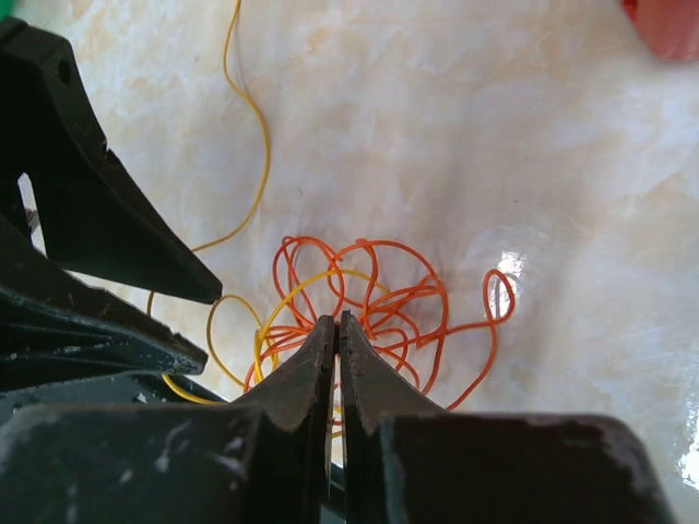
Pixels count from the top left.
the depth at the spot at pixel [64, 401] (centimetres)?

Approximately 32.3 centimetres.

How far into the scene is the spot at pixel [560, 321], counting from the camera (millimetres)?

Approximately 163 millimetres.

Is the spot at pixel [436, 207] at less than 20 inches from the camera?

Yes.

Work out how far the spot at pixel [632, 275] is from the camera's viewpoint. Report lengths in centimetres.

Approximately 15.3 centimetres.

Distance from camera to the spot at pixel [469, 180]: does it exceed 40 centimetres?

No.

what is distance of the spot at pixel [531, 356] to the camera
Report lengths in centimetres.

Approximately 16.8 centimetres.

